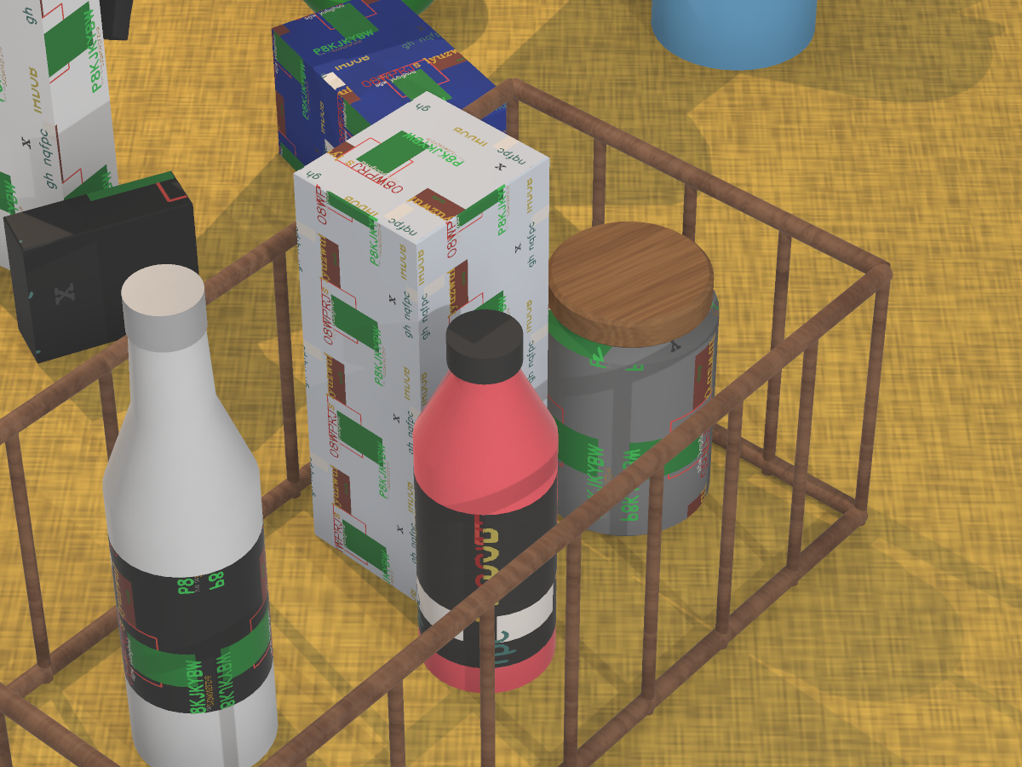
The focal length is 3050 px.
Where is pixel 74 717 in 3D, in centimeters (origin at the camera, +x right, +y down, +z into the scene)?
(-18.0, 13.8, 125.9)

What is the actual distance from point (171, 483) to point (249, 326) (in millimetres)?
322

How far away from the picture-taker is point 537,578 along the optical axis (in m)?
1.24

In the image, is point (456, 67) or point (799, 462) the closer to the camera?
point (799, 462)

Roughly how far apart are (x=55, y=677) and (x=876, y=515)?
36.6 centimetres

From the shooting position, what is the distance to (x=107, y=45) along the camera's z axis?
162.9cm

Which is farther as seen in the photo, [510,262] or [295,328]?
[295,328]

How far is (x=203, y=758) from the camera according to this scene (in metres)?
1.22

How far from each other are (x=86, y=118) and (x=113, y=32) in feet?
0.20

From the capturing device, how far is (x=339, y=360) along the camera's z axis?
49.48 inches

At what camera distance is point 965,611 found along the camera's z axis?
4.283 feet

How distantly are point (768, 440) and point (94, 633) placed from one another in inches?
12.19

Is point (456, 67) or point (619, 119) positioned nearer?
point (456, 67)

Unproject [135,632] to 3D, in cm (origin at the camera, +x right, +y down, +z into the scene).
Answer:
(-14.6, 9.7, 118.8)

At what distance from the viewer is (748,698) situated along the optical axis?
1267 millimetres

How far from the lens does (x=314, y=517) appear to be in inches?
52.51

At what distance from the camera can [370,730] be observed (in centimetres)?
125.3
